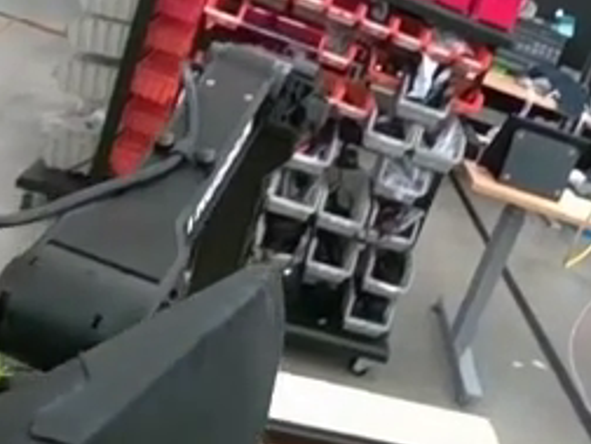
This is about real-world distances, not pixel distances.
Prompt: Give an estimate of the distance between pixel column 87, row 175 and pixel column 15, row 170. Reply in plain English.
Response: The distance is about 0.30m.

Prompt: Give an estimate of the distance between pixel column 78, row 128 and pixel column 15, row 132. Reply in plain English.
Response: The distance is about 0.56m.

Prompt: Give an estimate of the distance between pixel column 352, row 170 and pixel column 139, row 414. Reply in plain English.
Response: The distance is about 2.39m.

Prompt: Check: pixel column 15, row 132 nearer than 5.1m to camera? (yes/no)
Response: yes

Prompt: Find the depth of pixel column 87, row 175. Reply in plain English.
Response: It's roughly 2.95m from the lens.

